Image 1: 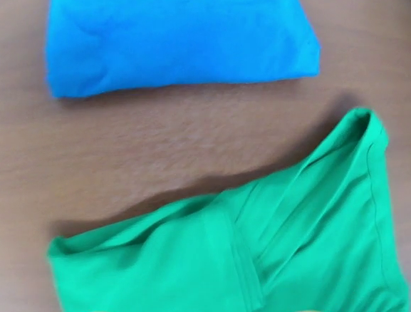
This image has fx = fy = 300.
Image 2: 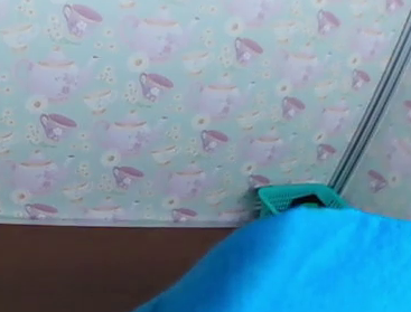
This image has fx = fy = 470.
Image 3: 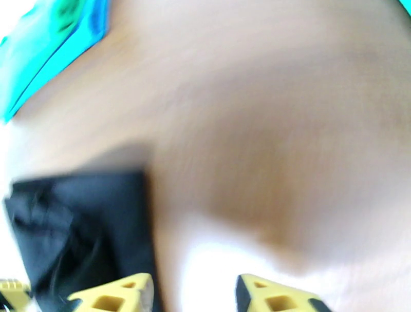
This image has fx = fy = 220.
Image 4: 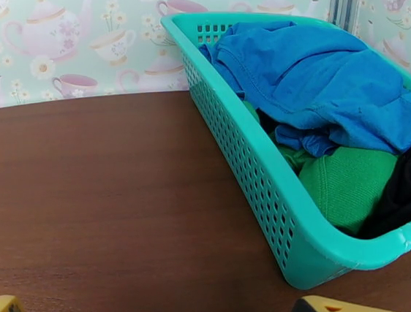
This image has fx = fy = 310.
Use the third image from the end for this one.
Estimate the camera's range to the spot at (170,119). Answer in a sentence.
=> The spot at (170,119) lies at roughly 89.3 cm from the camera.
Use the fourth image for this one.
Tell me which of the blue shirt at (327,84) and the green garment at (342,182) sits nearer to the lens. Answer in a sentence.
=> The nearer to the camera, of the blue shirt at (327,84) and the green garment at (342,182), is the green garment.
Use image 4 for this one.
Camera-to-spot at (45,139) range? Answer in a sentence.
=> Along the camera's viewing axis, the spot at (45,139) is 30.9 cm out.
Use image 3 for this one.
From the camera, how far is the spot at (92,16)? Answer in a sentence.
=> Looking through the camera, the spot at (92,16) is about 11.7 cm away.
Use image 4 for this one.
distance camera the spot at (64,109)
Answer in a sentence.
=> Relative to the camera, the spot at (64,109) sits at a depth of 35.5 cm.
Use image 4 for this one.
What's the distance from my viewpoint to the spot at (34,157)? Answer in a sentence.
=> The distance between the lens and the spot at (34,157) is 28.4 cm.
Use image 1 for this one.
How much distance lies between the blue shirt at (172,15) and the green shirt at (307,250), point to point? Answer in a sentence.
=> The actual distance between the blue shirt at (172,15) and the green shirt at (307,250) is close to 23.1 cm.
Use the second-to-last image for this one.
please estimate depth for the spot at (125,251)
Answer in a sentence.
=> The spot at (125,251) lies at roughly 13.9 cm from the camera.
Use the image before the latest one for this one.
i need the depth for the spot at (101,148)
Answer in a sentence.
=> From the lens, the spot at (101,148) is about 14.7 cm away.
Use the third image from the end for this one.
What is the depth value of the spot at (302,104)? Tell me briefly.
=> The camera depth at the spot at (302,104) is 101.0 cm.
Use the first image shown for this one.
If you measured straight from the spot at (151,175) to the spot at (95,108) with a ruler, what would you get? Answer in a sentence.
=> The actual distance between the spot at (151,175) and the spot at (95,108) is close to 7.4 cm.
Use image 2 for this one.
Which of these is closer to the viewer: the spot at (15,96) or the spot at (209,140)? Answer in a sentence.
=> When the spot at (15,96) and the spot at (209,140) are compared by distance to the camera, the closer is the spot at (15,96).
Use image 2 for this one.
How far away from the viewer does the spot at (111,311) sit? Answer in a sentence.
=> The range from the camera to the spot at (111,311) is 74.2 cm.
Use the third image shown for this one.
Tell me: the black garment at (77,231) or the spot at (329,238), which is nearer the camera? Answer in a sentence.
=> Checking the black garment at (77,231) against the spot at (329,238), the one with less depth is the spot at (329,238).
